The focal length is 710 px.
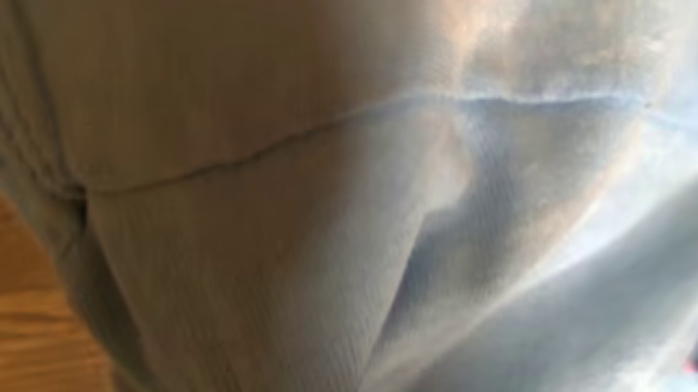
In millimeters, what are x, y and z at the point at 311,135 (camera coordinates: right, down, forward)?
(-10, -16, 184)

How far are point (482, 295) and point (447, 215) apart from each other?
24 millimetres

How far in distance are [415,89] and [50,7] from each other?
0.100m

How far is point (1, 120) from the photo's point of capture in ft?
0.638

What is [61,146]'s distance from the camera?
0.634 ft

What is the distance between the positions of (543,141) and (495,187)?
0.060 feet

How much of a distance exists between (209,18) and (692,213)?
15.0 centimetres

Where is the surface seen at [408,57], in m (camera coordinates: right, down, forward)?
(0.015, -0.036, 0.183)

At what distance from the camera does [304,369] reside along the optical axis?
9.0cm

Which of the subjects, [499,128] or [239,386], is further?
[499,128]

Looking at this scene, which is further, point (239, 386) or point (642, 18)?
point (642, 18)

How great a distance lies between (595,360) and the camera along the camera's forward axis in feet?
0.710

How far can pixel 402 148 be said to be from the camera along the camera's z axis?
18.3 centimetres

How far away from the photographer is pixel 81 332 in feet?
0.757

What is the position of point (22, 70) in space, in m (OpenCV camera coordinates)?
(-0.091, -0.035, 0.188)

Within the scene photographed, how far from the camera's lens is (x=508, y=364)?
210 millimetres

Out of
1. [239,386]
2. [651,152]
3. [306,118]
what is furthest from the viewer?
[651,152]

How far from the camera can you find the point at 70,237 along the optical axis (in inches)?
8.20

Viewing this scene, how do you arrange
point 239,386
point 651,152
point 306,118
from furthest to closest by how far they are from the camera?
point 651,152 → point 306,118 → point 239,386

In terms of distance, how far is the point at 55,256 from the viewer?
0.709 ft

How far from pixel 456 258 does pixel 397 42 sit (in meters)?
0.058

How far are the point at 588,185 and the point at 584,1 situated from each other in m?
0.049

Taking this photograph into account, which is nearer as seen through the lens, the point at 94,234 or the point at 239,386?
the point at 239,386
